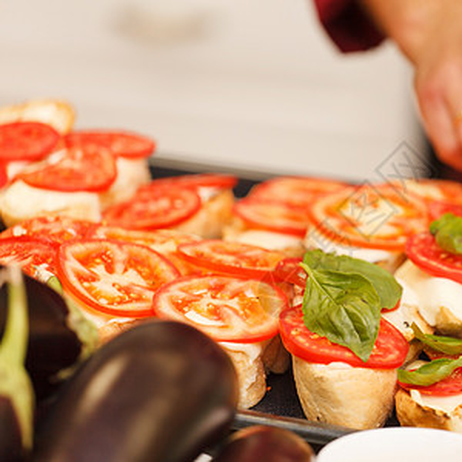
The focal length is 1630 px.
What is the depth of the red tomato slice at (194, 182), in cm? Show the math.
Edge pixels: (152, 180), (237, 182)
Real size ≈ 5.8 cm
Size in the image = sqrt((237 - 152)^2 + (182 - 180)^2) = 85 px
Distance = focal length * real size / size in the image = 1630 * 5.8 / 85 = 111.2 cm
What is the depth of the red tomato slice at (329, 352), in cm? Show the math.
Edge pixels: (279, 330), (409, 350)
Real size ≈ 7.0 cm
Size in the image = sqrt((409 - 279)^2 + (350 - 330)^2) = 132 px
Distance = focal length * real size / size in the image = 1630 * 7.0 / 132 = 86.4 cm
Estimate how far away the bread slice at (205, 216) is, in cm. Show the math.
Edge pixels: (217, 189), (194, 236)
Real size ≈ 3.4 cm
Size in the image = sqrt((217 - 194)^2 + (236 - 189)^2) = 52 px
Distance = focal length * real size / size in the image = 1630 * 3.4 / 52 = 106.6 cm
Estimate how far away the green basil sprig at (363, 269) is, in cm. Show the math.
Edge pixels: (308, 250), (399, 302)
Real size ≈ 5.8 cm
Size in the image = sqrt((399 - 308)^2 + (302 - 250)^2) = 105 px
Distance = focal length * real size / size in the image = 1630 * 5.8 / 105 = 90.0 cm
